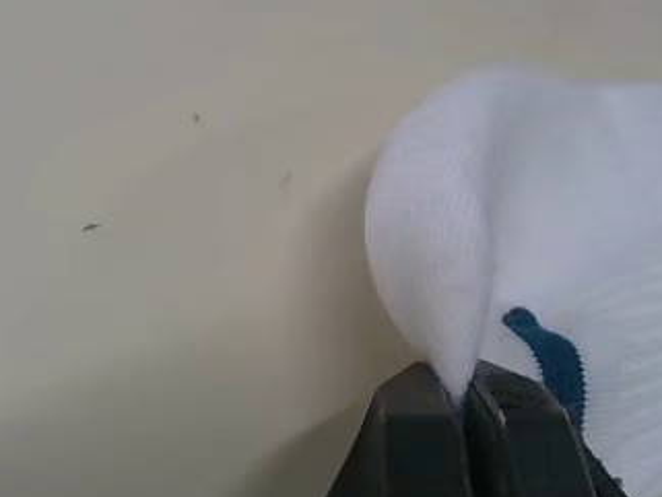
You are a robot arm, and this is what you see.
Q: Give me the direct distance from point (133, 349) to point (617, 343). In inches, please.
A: My estimate is 2.8 in.
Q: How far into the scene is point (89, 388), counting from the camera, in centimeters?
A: Estimated at 9.7 cm.
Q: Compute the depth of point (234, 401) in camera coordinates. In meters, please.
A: The depth is 0.101 m.
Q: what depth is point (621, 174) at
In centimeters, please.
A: I'd estimate 14.6 cm.
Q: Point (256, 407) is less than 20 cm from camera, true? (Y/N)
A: Y
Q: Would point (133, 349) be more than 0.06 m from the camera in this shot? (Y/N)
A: Y
